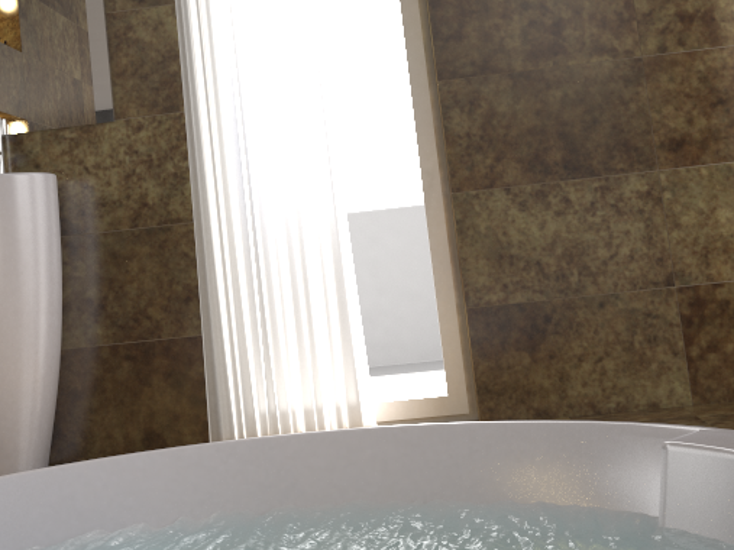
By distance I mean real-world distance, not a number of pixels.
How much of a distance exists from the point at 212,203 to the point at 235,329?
403 millimetres

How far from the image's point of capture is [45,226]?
12.2ft

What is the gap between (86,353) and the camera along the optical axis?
4014mm

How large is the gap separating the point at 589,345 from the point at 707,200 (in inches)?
22.4

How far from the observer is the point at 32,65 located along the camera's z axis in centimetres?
399

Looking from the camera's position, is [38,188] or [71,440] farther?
[71,440]

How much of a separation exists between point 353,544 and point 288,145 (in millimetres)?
1969

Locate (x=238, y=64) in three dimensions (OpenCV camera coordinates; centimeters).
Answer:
(-41, -67, 393)

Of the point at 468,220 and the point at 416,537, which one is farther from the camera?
the point at 468,220

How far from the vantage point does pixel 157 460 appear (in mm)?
2585

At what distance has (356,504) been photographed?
2511 mm

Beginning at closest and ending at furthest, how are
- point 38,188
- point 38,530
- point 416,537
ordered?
point 416,537 → point 38,530 → point 38,188

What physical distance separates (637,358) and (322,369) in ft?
3.15

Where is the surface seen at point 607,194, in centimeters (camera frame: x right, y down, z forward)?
(74, -25, 393)

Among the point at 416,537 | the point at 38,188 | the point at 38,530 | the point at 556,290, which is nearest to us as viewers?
the point at 416,537

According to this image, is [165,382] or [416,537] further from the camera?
[165,382]

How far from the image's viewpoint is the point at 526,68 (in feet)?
12.9

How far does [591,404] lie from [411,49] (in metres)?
1.24

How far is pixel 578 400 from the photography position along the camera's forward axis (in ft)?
13.0

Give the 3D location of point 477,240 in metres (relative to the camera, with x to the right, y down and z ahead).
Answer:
(0.34, -0.11, 3.95)

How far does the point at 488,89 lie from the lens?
3.94 metres

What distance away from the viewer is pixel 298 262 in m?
3.97

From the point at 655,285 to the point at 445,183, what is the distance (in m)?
0.72
